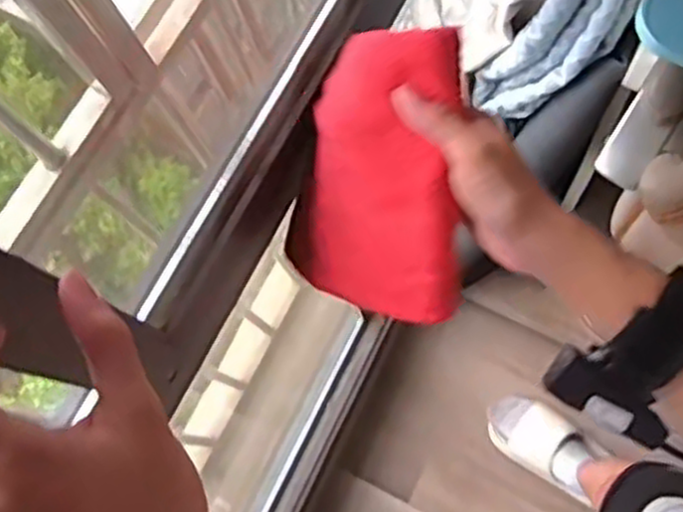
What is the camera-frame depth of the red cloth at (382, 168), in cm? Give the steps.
Edge pixels: (378, 30), (372, 313)
True size across the view: about 18.2 cm
Apparent size = sqrt((378 - 372)^2 + (313 - 30)^2) = 283 px
Focal length: about 770 px
Distance from the camera = focal length * true size / apparent size = 770 * 18.2 / 283 = 49.5 cm
